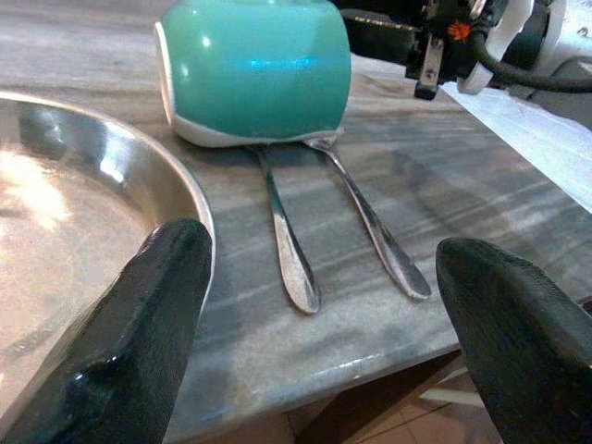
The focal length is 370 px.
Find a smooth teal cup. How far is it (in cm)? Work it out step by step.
Pixel: (255, 71)
Edges: (161, 73), (350, 73)
Span in the image = 350 − 161 = 189 px
Physical span ≈ 10.0 cm
Depth = focal length × physical span / span in the image = 370 × 10.0 / 189 = 19.6 cm
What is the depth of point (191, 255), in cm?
8.6
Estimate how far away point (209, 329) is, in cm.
15.0
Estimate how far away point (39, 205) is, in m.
0.16
